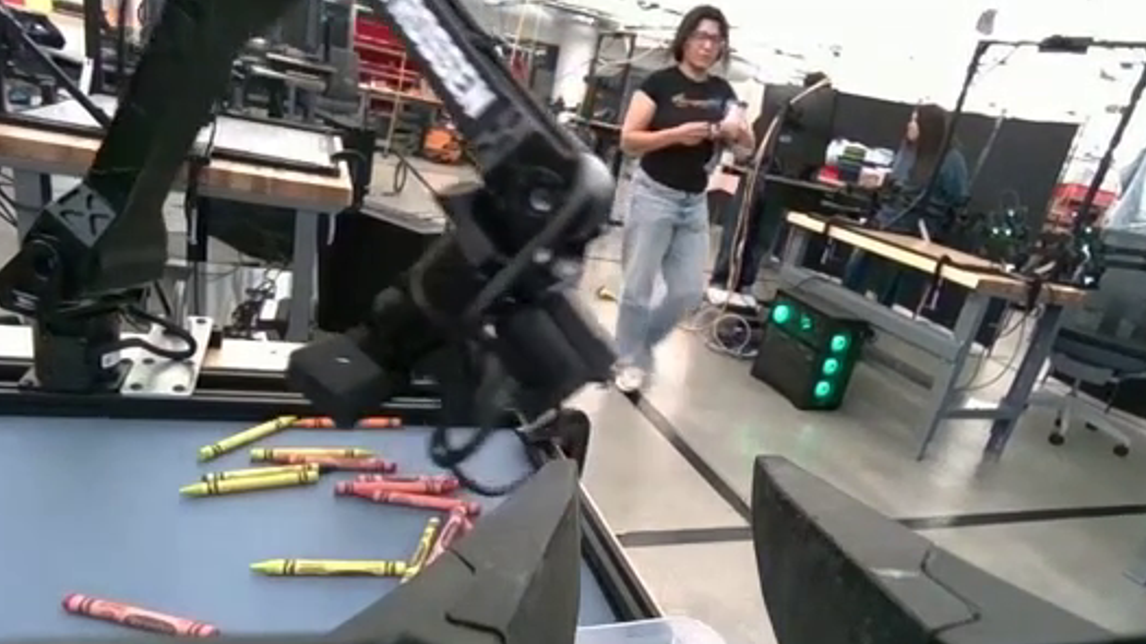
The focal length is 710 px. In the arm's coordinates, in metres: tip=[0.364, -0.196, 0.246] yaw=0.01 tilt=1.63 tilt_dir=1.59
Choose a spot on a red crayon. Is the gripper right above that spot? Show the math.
Red crayon: pixel (125, 614)
Spot straight below the gripper: below the image
Offset right in the image ≈ -0.213 m
Offset up in the image ≈ 0.219 m
Image right, in the arm's axes = (cos(yaw), sin(yaw)) = (cos(0.01), sin(0.01)) = (1.000, 0.010)
Image up, in the arm's axes = (-sin(yaw), cos(yaw)) = (-0.010, 1.000)
Move = offset right * image right + offset up * image up = -0.213 * (1.000, 0.010) + 0.219 * (-0.010, 1.000) = (-0.215, 0.217) m
New position = tip + move = (0.364, -0.196) + (-0.215, 0.217) = (0.149, 0.021) m
Distance to move = sqrt((-0.215)^2 + 0.217^2) = 0.305 m
Lined up (within 0.02 m)? 0.305 >= 0.02, so no
